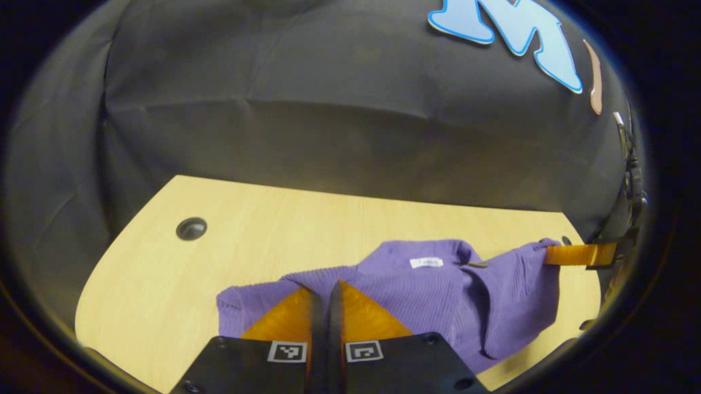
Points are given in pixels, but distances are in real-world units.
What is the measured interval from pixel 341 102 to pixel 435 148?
17.7cm

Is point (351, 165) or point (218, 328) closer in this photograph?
point (218, 328)

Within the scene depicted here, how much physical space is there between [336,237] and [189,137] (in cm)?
35.6

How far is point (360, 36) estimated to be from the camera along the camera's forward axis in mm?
213

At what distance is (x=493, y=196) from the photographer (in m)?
0.42

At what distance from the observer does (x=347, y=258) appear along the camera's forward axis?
297mm

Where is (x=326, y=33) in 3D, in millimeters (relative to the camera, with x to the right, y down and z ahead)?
(-23, -247, 208)

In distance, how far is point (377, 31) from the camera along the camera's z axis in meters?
0.21

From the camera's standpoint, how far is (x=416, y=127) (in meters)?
0.31

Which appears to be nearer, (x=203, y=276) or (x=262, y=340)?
(x=262, y=340)

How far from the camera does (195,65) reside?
234mm

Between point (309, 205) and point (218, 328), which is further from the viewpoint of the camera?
point (309, 205)

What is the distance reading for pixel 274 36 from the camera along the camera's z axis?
20.4 cm

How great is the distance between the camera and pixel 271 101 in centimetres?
27.5

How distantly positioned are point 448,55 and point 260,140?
1.106 ft

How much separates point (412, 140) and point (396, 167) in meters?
0.06

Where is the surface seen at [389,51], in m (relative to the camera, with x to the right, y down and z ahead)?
(0.061, -0.223, 0.230)
